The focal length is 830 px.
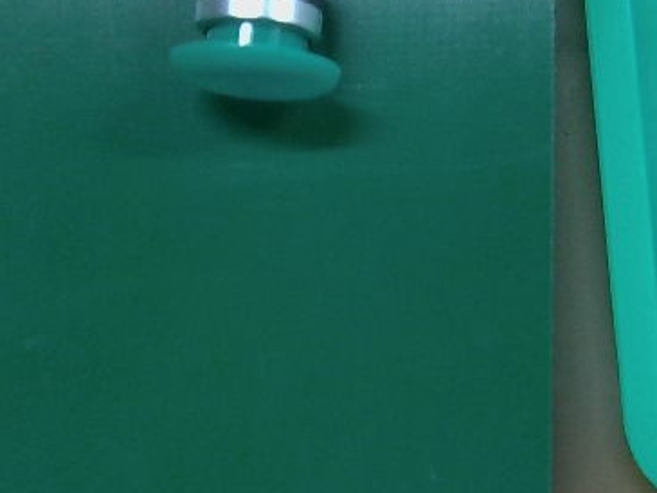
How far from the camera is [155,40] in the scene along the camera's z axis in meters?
0.205

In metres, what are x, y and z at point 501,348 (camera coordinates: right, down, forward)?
(0.044, 0.026, 0.212)

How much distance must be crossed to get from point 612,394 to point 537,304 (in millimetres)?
95

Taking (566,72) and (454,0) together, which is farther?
(566,72)

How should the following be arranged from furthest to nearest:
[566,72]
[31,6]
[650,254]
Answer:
[566,72]
[650,254]
[31,6]

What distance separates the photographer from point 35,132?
20.6cm

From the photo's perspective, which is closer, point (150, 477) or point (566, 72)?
point (150, 477)

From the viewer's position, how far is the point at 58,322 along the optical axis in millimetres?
209

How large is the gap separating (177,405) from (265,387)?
0.023m

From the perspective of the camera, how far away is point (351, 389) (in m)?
0.213

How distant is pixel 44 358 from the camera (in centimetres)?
21.0

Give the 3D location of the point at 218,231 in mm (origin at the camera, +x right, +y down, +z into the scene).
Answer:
(-27, -4, 209)

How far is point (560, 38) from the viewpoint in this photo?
27.7cm

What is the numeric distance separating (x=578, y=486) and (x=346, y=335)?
130mm

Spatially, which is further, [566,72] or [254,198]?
[566,72]

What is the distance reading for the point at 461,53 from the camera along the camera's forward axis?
20.6 centimetres

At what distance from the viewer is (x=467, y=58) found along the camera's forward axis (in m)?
0.206

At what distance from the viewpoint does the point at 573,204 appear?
28.1 centimetres

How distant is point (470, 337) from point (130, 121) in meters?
0.101

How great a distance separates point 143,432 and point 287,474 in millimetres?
38

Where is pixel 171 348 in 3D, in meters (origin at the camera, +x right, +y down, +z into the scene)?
(-0.040, 0.026, 0.211)

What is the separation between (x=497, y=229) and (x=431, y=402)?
4.8 cm

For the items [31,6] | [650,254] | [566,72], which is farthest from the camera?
[566,72]
